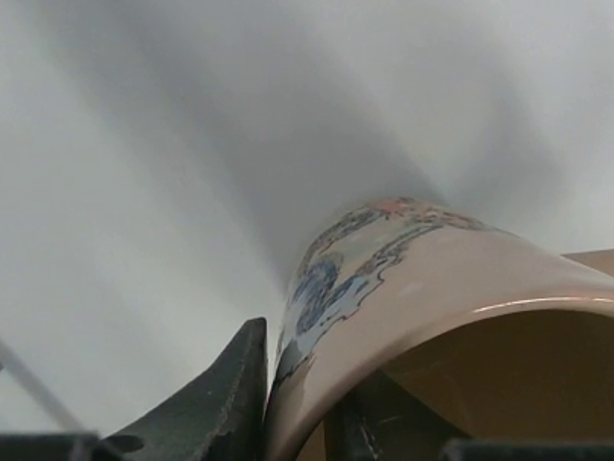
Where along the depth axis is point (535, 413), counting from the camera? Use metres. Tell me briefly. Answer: 0.150 metres from the camera.
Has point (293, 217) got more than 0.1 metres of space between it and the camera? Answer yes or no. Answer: Yes
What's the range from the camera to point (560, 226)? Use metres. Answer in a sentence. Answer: Its depth is about 0.222 metres.
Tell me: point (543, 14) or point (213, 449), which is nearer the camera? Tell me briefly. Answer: Point (213, 449).
